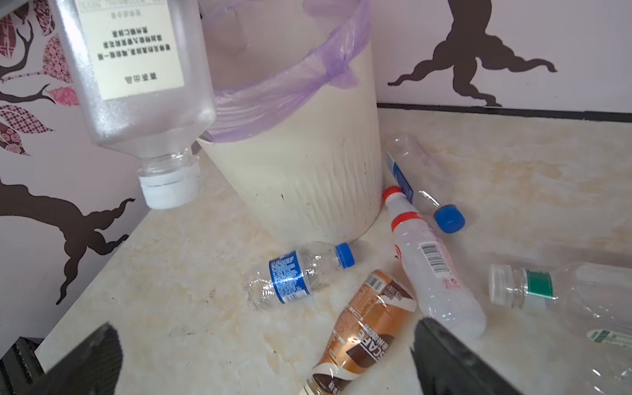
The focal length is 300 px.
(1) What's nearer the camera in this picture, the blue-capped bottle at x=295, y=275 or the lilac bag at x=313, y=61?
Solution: the lilac bag
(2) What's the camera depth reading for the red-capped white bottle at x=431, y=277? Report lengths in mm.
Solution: roughly 374 mm
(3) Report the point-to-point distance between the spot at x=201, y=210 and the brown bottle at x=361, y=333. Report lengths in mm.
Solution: roughly 404 mm
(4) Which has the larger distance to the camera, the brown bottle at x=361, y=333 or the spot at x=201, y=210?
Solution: the spot at x=201, y=210
